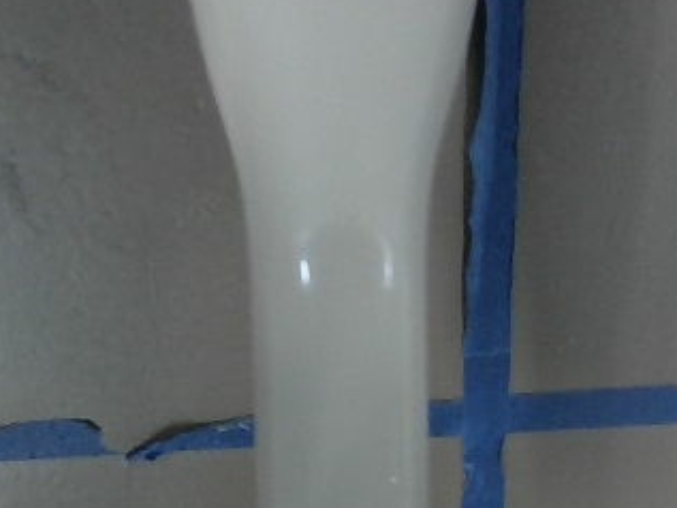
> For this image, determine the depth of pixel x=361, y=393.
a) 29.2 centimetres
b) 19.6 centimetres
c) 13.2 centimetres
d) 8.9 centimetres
c
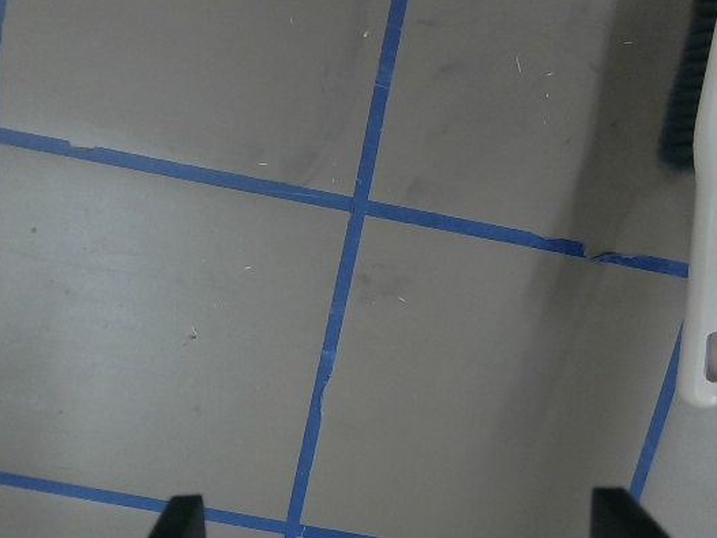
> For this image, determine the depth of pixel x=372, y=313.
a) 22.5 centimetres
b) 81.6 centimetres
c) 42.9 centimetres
c
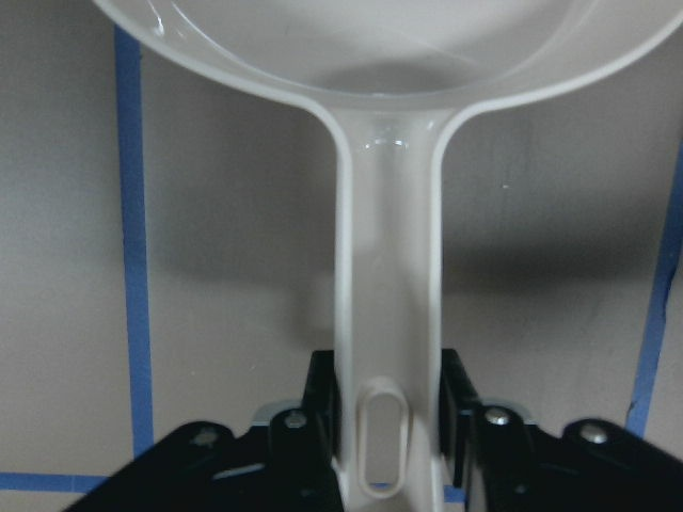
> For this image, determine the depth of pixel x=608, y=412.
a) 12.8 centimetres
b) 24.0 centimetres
b
